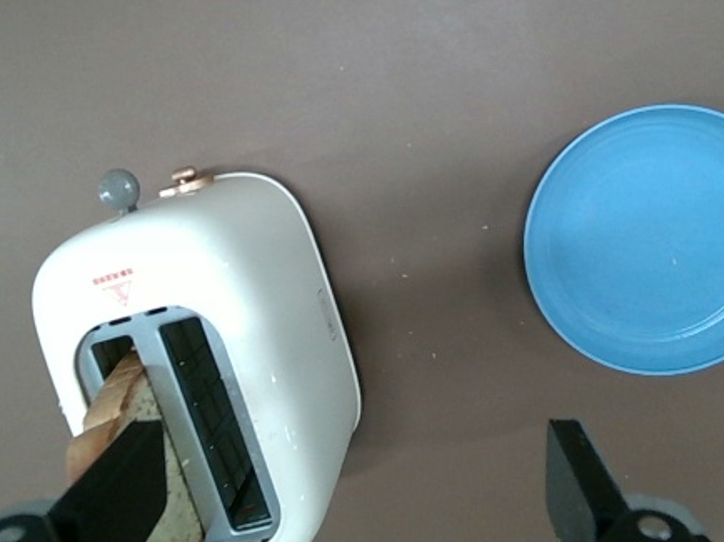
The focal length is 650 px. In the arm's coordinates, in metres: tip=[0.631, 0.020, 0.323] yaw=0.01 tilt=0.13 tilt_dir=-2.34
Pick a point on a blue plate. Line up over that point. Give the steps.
Blue plate: pixel (666, 239)
Spot straight below the gripper: (425, 192)
Offset right in the image ~ 0.179 m
Offset up in the image ~ -0.035 m
Image right, in the arm's axes = (cos(yaw), sin(yaw)) = (cos(0.01), sin(0.01)) = (1.000, 0.010)
Image up, in the arm's axes = (-sin(yaw), cos(yaw)) = (-0.010, 1.000)
Move = offset right * image right + offset up * image up = 0.179 * (1.000, 0.010) + (-0.035) * (-0.010, 1.000) = (0.179, -0.033) m
Target = tip + move = (0.631, 0.020) + (0.179, -0.033) = (0.810, -0.013) m
Distance to move = sqrt(0.179**2 + (-0.033)**2) = 0.182 m
Lined up to begin with (within 0.02 m)? 0.182 >= 0.02, so no
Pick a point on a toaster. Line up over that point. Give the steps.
Toaster: pixel (202, 281)
Spot straight below the gripper: (425, 192)
Offset right in the image ~ -0.110 m
Offset up in the image ~ -0.017 m
Image right, in the arm's axes = (cos(yaw), sin(yaw)) = (cos(0.01), sin(0.01)) = (1.000, 0.010)
Image up, in the arm's axes = (-sin(yaw), cos(yaw)) = (-0.010, 1.000)
Move = offset right * image right + offset up * image up = -0.110 * (1.000, 0.010) + (-0.017) * (-0.010, 1.000) = (-0.110, -0.018) m
Target = tip + move = (0.631, 0.020) + (-0.110, -0.018) = (0.521, 0.002) m
Distance to move = sqrt((-0.110)**2 + (-0.018)**2) = 0.111 m
Lined up to begin with (within 0.02 m)? 0.111 >= 0.02, so no
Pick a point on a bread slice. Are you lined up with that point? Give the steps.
Bread slice: pixel (124, 399)
Spot straight below the gripper: (425, 192)
Offset right in the image ~ -0.146 m
Offset up in the image ~ -0.073 m
Image right, in the arm's axes = (cos(yaw), sin(yaw)) = (cos(0.01), sin(0.01)) = (1.000, 0.010)
Image up, in the arm's axes = (-sin(yaw), cos(yaw)) = (-0.010, 1.000)
Move = offset right * image right + offset up * image up = -0.146 * (1.000, 0.010) + (-0.073) * (-0.010, 1.000) = (-0.145, -0.074) m
Target = tip + move = (0.631, 0.020) + (-0.145, -0.074) = (0.486, -0.054) m
Distance to move = sqrt((-0.145)**2 + (-0.074)**2) = 0.163 m
Lined up (within 0.02 m)? 0.163 >= 0.02, so no
